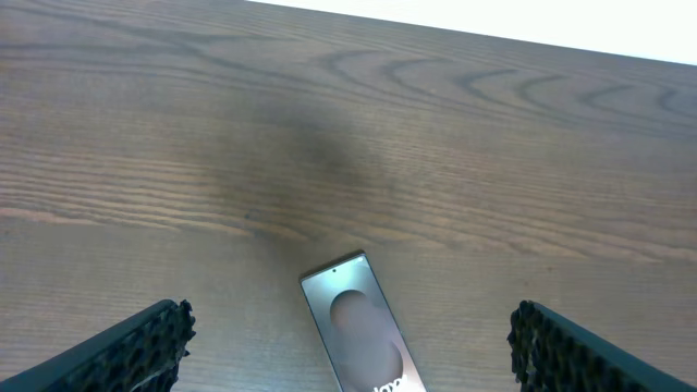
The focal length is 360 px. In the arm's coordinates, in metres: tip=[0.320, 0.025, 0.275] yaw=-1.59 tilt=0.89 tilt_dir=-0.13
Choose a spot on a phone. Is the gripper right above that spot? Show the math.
Phone: at (371, 359)
Where the gripper would land: (307, 345)
Offset right in the image ≈ 0.063 m
Offset up in the image ≈ -0.013 m
Image right, in the arm's axes = (cos(yaw), sin(yaw)) = (cos(-1.59), sin(-1.59)) = (-0.019, -1.000)
Image up, in the arm's axes = (-sin(yaw), cos(yaw)) = (1.000, -0.019)
Move = offset right × image right + offset up × image up = 0.063 × (-0.019, -1.000) + (-0.013) × (1.000, -0.019) = (-0.014, -0.063) m
Goal = tip + move = (0.320, 0.025) + (-0.014, -0.063) = (0.306, -0.038) m
Distance to move = √((-0.014)² + (-0.063)²) = 0.065 m
Lined up (within 0.02 m)? 0.065 ≥ 0.02, so no
